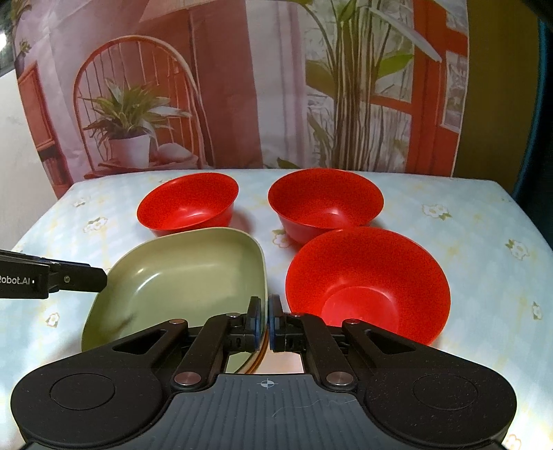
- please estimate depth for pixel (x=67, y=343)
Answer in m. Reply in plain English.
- Estimated at 0.191 m.
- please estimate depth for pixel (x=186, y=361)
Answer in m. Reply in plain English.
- Estimated at 0.062 m.
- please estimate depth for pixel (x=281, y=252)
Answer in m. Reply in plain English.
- Estimated at 0.271 m.
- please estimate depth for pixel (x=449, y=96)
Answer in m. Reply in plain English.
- Estimated at 0.317 m.
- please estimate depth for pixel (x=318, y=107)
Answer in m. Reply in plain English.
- Estimated at 0.405 m.
